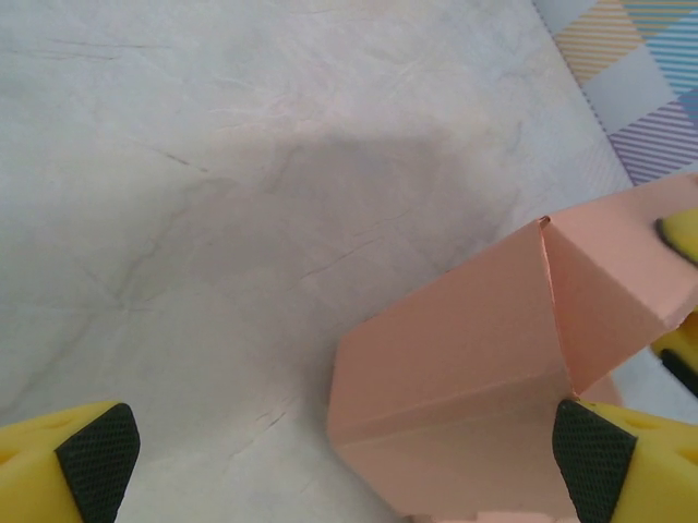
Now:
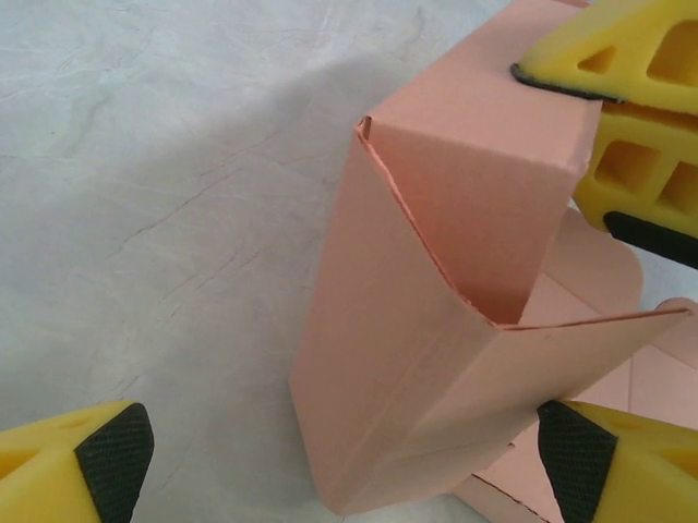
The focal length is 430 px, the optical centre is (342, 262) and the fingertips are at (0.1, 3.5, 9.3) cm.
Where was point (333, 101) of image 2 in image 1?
[450, 194]
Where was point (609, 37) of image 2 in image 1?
out of view
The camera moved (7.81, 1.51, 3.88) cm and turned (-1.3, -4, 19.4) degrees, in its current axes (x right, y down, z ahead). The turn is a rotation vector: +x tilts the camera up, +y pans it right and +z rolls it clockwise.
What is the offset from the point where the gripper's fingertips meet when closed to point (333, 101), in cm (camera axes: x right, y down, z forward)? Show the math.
In image 1: (450, 194)
Lens distortion: small
Without the rotation = (450, 194) rotated by (1.3, 4, -19.4) degrees = (451, 145)
Shift in x = 451 − 333 = 118 px
Pixels from centre = 451 − 342 = 109 px
Depth = (focal length × move right − pixels from centre × move ahead) ÷ shift = (430 × 7.81 − 109 × 3.88) ÷ 118 = (3358.3 − 422.92) ÷ 118 = 2935.38 ÷ 118 = 24.9 cm
Right of the camera = (x − centre x) × depth ÷ focal length = (333 − 342) × 24.9 ÷ 430 = -0.5 cm
Down from the camera = (y − centre y) × depth ÷ focal length = (101 − 262) × 24.9 ÷ 430 = -9.3 cm
From the fingertips = (right, down, depth) − fingertips = (-0.5, -9.3, 24.9) − (0.1, 3.5, 9.3) = (-0.6, -12.8, 15.6) cm
Between the fingers? no
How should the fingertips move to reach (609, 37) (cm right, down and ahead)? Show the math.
In image 1: out of view, so can't triangulate
Depth by eye ≈ 8.3 cm
Right of the camera = (x − centre x) × depth ÷ focal length = (609 − 342) × 8.3 ÷ 430 = 5.2 cm
Down from the camera = (y − centre y) × depth ÷ focal length = (37 − 262) × 8.3 ÷ 430 = -4.3 cm
From the fingertips = (right, down, depth) − fingertips = (5.2, -4.3, 8.3) − (0.1, 3.5, 9.3) = (5.1, -7.8, -1.0) cm
Between the fingers? no
